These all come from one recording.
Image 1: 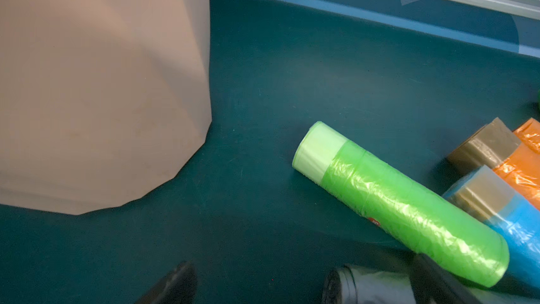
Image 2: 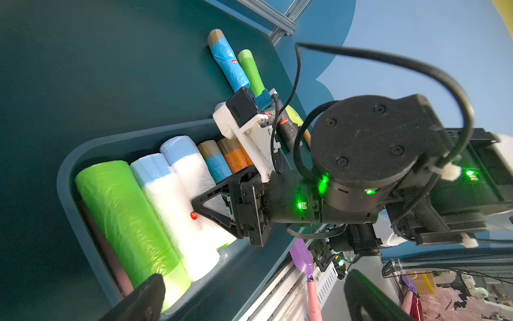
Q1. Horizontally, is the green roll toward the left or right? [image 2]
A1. Left.

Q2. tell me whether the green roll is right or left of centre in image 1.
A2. Right.

